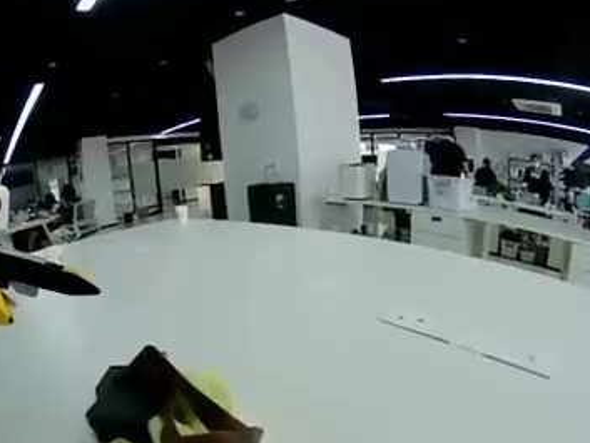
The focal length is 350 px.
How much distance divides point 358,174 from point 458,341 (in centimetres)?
234.7

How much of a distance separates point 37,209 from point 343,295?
5.666 metres

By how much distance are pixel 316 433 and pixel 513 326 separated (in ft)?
1.402

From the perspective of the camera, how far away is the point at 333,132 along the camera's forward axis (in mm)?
3193

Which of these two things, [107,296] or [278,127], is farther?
[278,127]

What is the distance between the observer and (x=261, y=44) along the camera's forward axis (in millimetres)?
2995

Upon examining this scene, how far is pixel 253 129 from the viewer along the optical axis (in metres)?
3.190

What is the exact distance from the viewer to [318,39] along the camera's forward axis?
3089 mm

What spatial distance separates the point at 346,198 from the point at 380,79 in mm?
2831

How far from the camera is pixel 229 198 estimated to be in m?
3.483

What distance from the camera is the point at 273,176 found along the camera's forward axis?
10.132 ft

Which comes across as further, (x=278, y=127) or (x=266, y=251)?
(x=278, y=127)

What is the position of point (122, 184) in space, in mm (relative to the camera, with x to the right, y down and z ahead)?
(-2916, -762, 5632)

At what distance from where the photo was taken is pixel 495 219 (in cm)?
213.2

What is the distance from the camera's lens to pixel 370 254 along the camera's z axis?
3.097 ft

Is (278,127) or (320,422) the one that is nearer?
(320,422)

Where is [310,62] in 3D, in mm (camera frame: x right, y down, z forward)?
(197, -1457, 3000)

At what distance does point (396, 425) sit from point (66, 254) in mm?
1334

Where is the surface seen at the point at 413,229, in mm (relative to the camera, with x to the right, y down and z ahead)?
(834, 23, 2399)

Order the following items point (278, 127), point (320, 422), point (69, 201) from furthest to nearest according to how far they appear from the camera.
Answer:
point (69, 201) → point (278, 127) → point (320, 422)

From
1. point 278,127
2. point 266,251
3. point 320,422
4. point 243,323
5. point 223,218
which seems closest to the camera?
point 320,422

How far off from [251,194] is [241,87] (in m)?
1.111

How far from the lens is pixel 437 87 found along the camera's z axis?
203.86 inches
